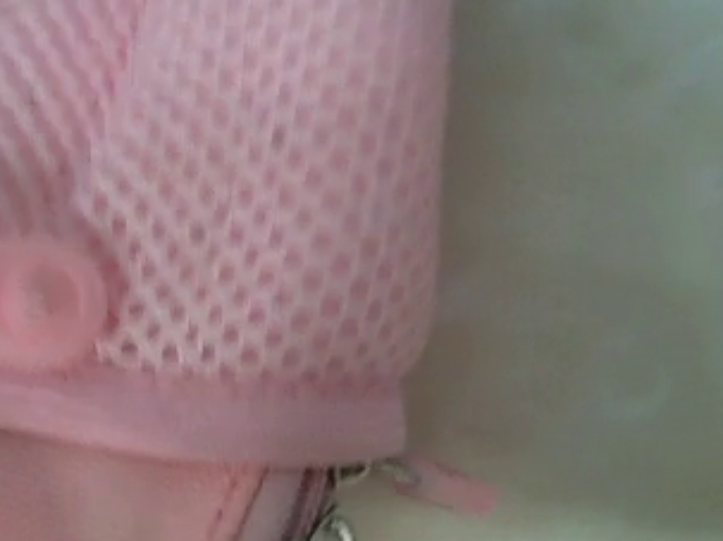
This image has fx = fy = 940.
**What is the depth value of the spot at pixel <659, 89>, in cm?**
About 15.5cm

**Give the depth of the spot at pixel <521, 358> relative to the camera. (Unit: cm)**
About 15.4cm

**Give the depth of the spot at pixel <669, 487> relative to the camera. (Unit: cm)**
About 14.5cm

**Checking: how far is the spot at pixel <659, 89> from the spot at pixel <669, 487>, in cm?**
About 6.5cm

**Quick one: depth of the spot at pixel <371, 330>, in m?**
About 0.114m

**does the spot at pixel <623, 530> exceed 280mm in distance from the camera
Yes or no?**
No

